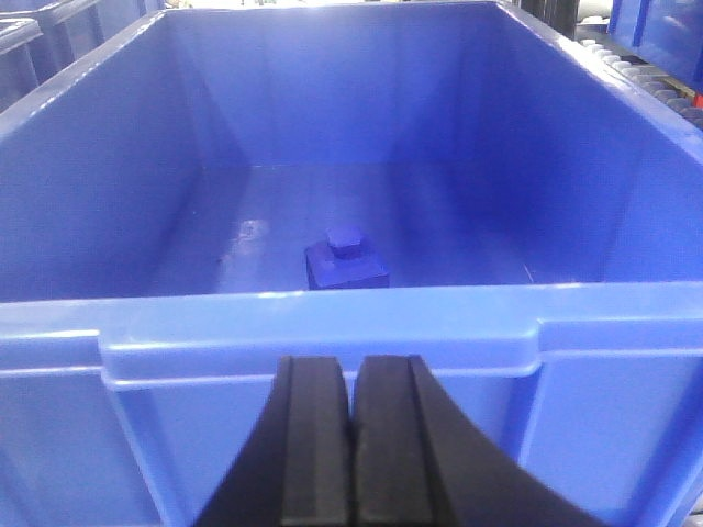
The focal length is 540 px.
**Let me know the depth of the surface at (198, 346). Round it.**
15 centimetres.

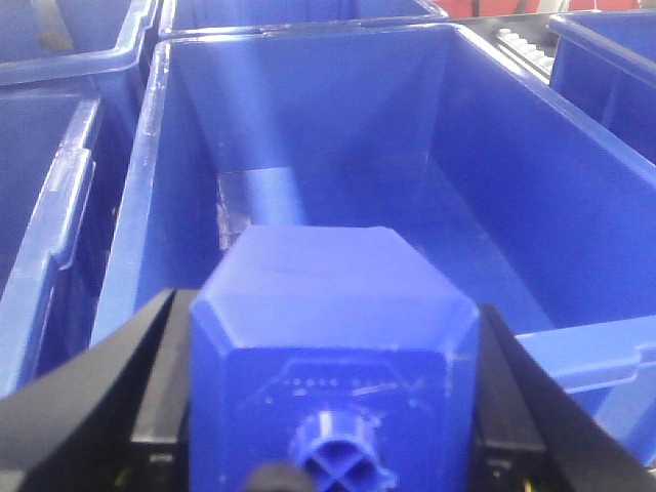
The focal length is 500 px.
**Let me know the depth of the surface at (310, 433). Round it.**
7 centimetres.

